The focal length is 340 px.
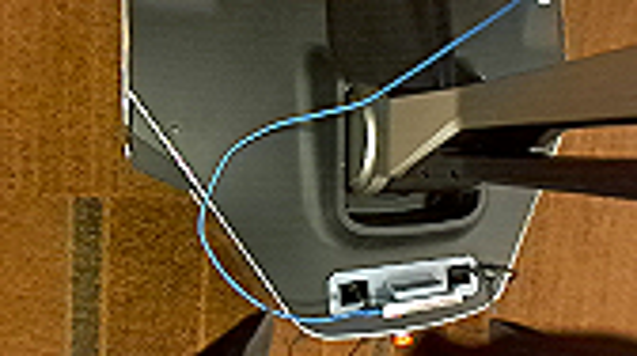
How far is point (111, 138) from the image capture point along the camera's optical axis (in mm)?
622

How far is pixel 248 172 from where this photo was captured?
39.1 centimetres

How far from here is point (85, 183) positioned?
615 millimetres

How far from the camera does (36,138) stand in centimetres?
58.8

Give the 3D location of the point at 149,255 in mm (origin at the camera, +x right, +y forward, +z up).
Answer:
(-321, 654, -148)

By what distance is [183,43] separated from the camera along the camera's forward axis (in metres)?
0.37

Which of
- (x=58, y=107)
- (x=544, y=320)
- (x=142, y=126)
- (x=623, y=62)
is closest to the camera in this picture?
(x=623, y=62)

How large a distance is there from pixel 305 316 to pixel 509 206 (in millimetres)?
337

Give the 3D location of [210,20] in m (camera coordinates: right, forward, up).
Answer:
(-0.119, 0.380, 0.174)

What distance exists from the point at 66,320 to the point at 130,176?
0.28 m

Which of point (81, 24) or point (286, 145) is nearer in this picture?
point (286, 145)

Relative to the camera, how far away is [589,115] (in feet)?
0.58

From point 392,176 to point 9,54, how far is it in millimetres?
661

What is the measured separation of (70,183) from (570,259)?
128.4 cm

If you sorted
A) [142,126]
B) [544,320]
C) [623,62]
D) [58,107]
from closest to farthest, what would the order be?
1. [623,62]
2. [142,126]
3. [58,107]
4. [544,320]

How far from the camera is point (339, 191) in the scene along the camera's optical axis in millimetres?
385

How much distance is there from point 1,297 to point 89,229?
177mm

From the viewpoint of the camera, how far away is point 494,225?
49.6 centimetres

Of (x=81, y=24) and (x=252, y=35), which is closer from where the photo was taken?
(x=252, y=35)

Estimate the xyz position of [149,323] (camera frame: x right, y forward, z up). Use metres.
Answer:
(-0.324, 0.661, -0.281)

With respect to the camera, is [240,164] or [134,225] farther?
[134,225]

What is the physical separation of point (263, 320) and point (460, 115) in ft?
0.71

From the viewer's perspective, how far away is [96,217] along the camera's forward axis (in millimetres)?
625
